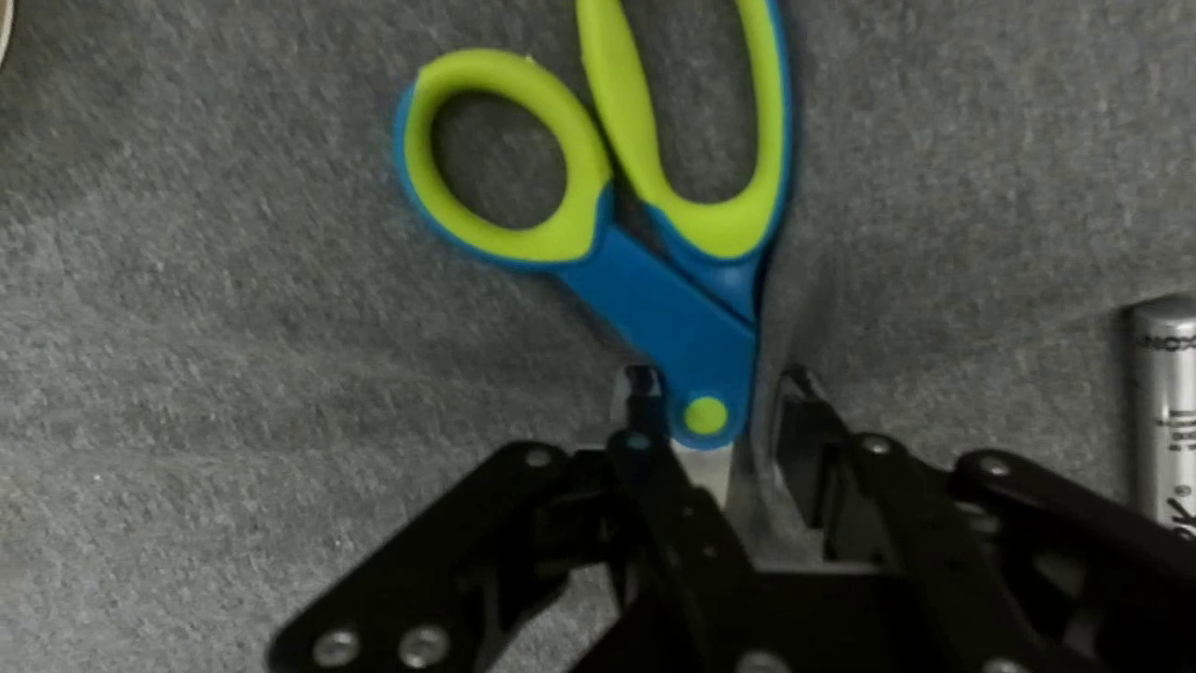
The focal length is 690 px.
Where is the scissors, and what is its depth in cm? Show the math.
Location: (678, 307)
Edge pixels: (430, 224), (777, 224)
Span in the image = 777 - 430 = 347 px
Physical span ≈ 7.6 cm
Depth = focal length · physical span / span in the image = 690 · 7.6 / 347 = 15.1 cm
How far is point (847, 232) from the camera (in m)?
0.155
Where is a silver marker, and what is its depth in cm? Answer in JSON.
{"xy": [1164, 316], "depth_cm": 16.2}
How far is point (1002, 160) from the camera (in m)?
0.150
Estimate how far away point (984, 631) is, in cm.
7.4
